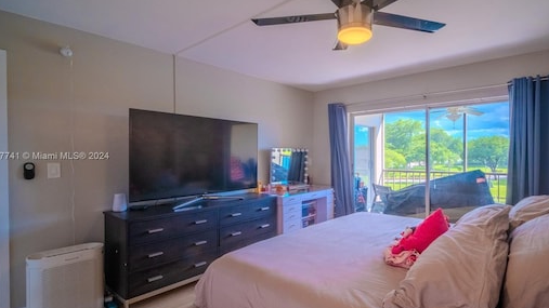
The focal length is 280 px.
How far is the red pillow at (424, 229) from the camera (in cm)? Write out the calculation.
Edge pixels: (392, 253), (443, 212)
True size ≈ 41.3 cm
Size in pixels = √((443 − 392)² + (253 − 212)²) = 65 px
Depth = focal length × true size / size in pixels = 280 × 41.3 / 65 = 177.9 cm
